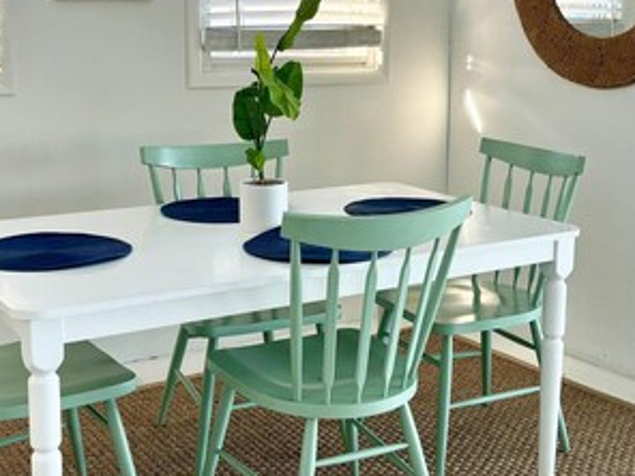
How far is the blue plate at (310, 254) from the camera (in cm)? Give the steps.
Edge pixels: (249, 239), (368, 261)
Real span ≈ 27.9 cm
Span in the image = √((368 - 249)² + (261 - 239)²) = 121 px
Focal length ≈ 1010 px
Distance = focal length × real span / span in the image = 1010 × 27.9 / 121 = 232.9 cm
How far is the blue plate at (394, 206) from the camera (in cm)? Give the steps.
Edge pixels: (344, 208), (445, 202)
Real span ≈ 28.9 cm
Span in the image = √((445 - 344)² + (208 - 202)²) = 101 px
Distance = focal length × real span / span in the image = 1010 × 28.9 / 101 = 289.0 cm
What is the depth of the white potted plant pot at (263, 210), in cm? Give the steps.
Edge pixels: (257, 178), (257, 234)
Real span ≈ 14.1 cm
Span in the image = 234 - 178 = 56 px
Distance = focal length × real span / span in the image = 1010 × 14.1 / 56 = 254.3 cm
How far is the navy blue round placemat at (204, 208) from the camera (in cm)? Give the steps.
Edge pixels: (160, 210), (239, 210)
Real span ≈ 22.0 cm
Span in the image = 239 - 160 = 79 px
Distance = focal length × real span / span in the image = 1010 × 22.0 / 79 = 281.3 cm
